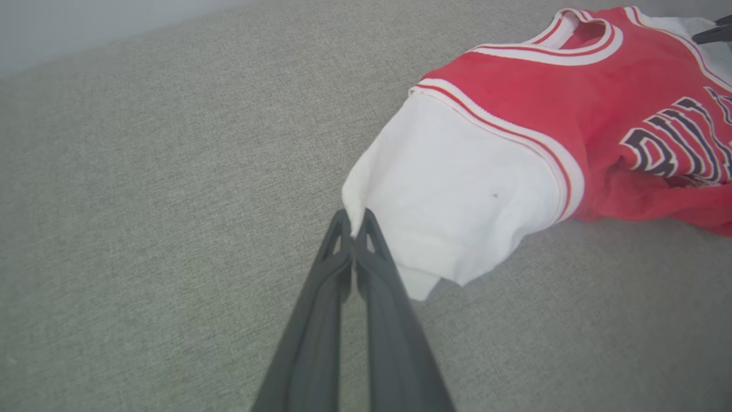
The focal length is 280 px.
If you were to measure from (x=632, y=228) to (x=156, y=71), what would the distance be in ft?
1.285

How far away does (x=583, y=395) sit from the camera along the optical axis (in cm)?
15.7

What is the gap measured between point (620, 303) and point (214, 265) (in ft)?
0.849

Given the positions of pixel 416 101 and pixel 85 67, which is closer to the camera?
pixel 416 101

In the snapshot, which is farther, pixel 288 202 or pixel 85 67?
pixel 85 67

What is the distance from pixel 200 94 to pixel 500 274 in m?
0.254

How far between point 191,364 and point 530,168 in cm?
20.7

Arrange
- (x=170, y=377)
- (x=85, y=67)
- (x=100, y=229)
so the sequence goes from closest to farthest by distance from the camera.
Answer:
(x=170, y=377) → (x=100, y=229) → (x=85, y=67)

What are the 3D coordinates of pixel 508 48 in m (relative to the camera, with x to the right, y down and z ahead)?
(0.108, -0.112, 0.206)

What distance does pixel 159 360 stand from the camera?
0.469ft

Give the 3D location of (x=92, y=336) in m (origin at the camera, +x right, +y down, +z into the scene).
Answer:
(-0.150, 0.077, 0.145)

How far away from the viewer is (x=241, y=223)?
0.569 ft

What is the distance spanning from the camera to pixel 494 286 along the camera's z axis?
17.0 centimetres

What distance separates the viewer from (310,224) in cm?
17.5

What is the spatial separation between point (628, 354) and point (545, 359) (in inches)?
2.40

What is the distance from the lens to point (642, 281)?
0.181m

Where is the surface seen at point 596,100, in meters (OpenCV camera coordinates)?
(0.156, -0.065, 0.181)

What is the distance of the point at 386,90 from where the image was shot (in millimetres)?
222

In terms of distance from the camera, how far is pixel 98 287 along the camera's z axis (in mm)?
155

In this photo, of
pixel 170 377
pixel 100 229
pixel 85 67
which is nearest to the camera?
pixel 170 377

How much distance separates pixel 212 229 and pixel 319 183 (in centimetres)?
7.2

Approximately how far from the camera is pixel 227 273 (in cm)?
16.2

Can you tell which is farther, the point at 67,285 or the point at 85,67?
the point at 85,67
